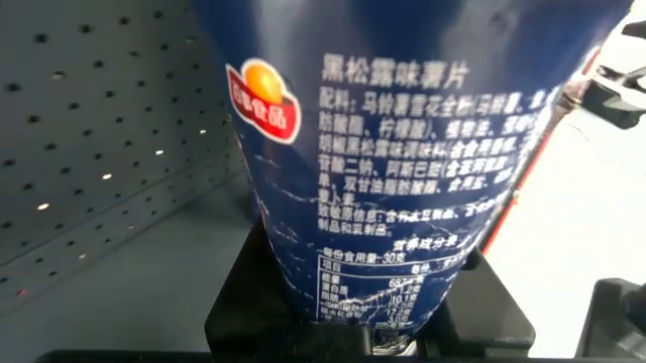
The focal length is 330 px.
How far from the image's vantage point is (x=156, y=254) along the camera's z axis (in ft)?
1.110

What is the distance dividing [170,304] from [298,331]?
29.1 centimetres

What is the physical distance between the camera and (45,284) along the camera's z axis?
29.3cm

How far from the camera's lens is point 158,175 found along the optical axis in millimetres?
323

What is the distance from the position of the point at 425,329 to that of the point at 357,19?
70 millimetres

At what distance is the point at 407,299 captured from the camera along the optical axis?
0.204 feet

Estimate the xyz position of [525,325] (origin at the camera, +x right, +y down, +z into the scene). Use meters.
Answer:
(0.041, 0.028, 0.068)

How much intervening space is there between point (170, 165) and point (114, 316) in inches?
5.68

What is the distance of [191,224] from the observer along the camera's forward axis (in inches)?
14.53

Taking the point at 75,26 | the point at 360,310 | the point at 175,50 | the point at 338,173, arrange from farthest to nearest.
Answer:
the point at 175,50 → the point at 75,26 → the point at 360,310 → the point at 338,173

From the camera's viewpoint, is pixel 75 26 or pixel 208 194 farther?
pixel 208 194

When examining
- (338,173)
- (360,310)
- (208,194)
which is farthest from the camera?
(208,194)

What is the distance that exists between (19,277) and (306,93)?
35.2cm

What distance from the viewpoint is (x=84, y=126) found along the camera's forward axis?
0.790 ft

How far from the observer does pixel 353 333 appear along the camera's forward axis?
6.6 centimetres

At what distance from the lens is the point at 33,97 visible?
20.6 cm

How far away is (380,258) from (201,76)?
0.959 feet

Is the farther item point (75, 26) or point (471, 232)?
point (75, 26)

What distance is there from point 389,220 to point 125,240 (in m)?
0.363

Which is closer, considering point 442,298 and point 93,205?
point 442,298

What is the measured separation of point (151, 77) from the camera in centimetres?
26.0

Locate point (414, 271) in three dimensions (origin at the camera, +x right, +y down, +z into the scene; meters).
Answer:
(0.015, 0.014, 0.056)

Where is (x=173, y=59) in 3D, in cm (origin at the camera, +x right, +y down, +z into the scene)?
(-12.3, -10.2, 26.7)
